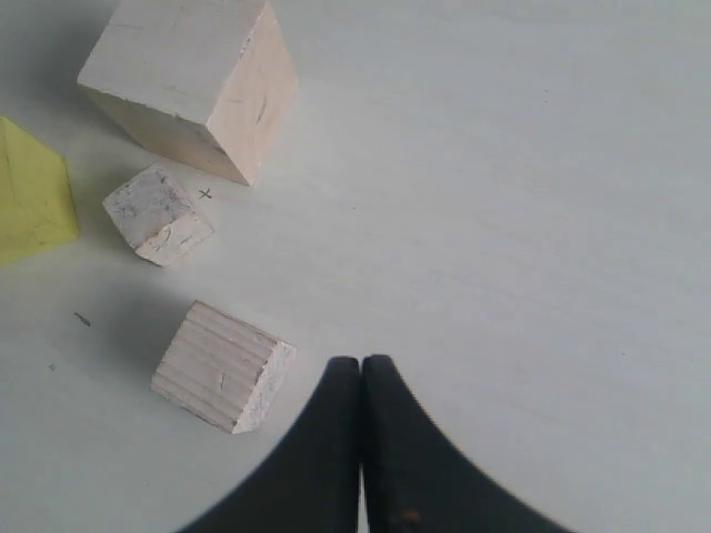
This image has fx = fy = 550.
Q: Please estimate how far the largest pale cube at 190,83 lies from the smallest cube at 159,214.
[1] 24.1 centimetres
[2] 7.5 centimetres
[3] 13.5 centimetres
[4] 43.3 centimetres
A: 2
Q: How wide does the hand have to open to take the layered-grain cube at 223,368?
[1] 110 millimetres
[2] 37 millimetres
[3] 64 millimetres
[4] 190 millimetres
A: 3
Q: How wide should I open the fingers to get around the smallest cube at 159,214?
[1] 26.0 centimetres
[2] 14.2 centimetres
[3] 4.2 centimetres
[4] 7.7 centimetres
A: 3
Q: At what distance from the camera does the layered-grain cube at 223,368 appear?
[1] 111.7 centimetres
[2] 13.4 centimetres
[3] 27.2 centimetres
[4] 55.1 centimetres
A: 3
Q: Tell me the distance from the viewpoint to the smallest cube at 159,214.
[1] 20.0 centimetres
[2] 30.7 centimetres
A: 2
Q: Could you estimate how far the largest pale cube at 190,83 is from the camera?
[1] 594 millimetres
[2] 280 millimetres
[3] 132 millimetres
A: 2
